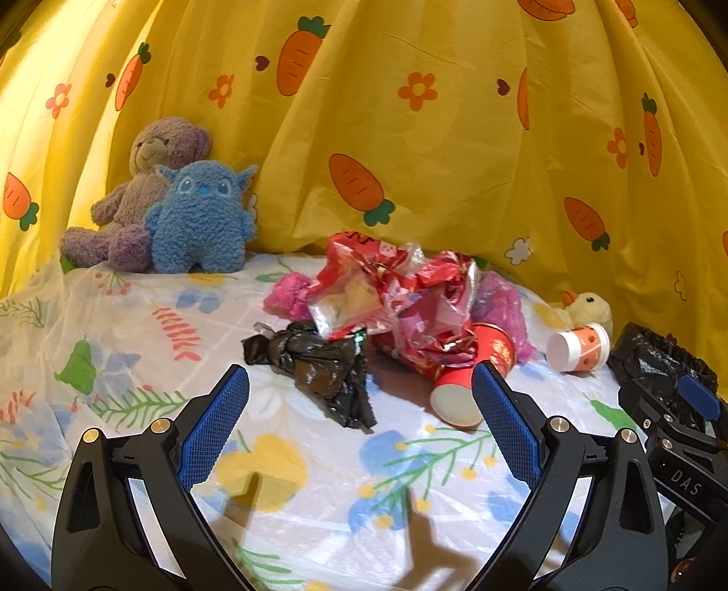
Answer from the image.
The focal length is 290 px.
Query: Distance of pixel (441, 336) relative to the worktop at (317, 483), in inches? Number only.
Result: 5.7
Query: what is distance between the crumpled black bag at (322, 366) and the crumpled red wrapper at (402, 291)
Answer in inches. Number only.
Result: 3.5
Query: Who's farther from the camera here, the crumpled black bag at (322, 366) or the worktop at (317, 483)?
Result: crumpled black bag
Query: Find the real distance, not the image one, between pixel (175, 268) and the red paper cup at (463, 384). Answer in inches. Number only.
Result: 17.1
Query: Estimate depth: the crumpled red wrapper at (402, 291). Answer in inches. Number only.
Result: 8.7
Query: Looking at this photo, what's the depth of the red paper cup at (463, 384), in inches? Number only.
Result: 8.2
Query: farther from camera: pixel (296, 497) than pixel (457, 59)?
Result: no
